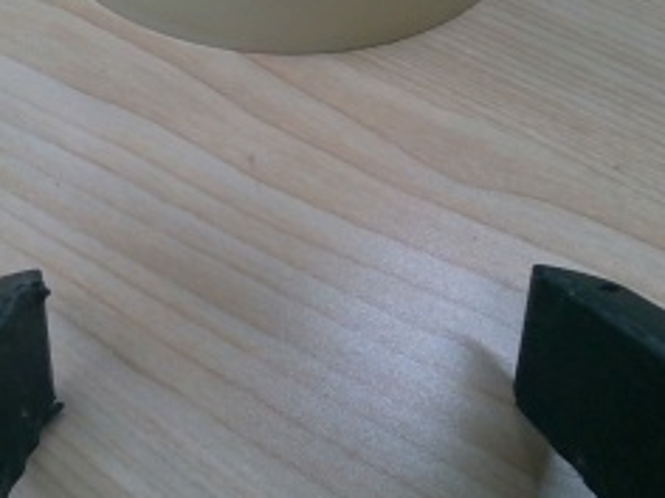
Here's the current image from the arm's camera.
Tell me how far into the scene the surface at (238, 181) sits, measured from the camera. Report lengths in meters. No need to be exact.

About 0.12 m from the camera.

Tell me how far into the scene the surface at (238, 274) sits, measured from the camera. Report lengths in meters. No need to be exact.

About 0.11 m from the camera.

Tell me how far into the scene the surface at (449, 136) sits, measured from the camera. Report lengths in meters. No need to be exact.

About 0.13 m from the camera.

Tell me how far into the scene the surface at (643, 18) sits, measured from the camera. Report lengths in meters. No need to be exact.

About 0.16 m from the camera.

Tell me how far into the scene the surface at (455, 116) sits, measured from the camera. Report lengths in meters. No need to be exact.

About 0.14 m from the camera.

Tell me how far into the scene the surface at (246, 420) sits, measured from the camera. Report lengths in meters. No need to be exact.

About 0.10 m from the camera.

